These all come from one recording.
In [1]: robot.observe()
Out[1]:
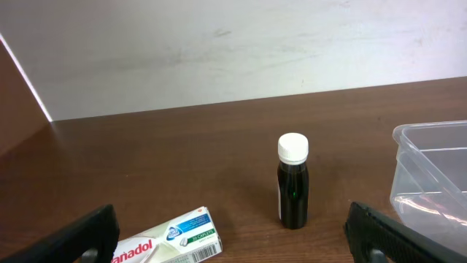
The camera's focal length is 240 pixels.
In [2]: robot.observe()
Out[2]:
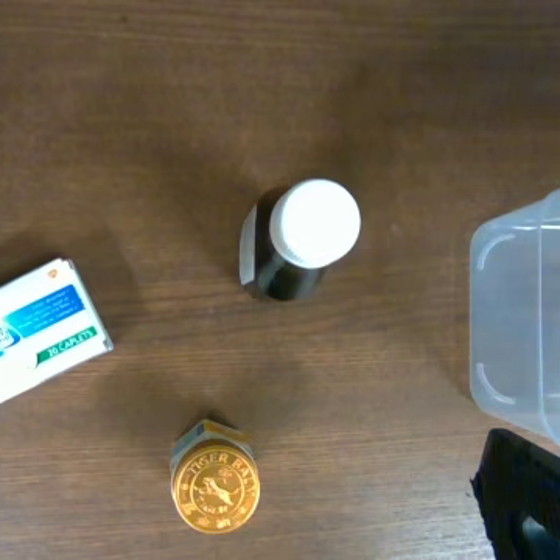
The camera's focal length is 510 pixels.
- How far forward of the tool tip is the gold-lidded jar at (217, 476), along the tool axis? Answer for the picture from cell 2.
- Close to 9.3 centimeters.
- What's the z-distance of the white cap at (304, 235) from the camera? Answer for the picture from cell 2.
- The white cap at (304, 235) sits about 17.8 centimeters away.
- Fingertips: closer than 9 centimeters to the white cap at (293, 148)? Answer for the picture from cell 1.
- no
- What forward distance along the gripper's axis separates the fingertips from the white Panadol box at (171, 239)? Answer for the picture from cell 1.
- It's 10.5 centimeters.
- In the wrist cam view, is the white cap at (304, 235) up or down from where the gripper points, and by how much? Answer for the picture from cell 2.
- Just 0.8 centimeters up.
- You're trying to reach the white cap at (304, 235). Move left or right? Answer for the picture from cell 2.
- Right!
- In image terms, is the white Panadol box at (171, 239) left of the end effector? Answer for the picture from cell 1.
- yes
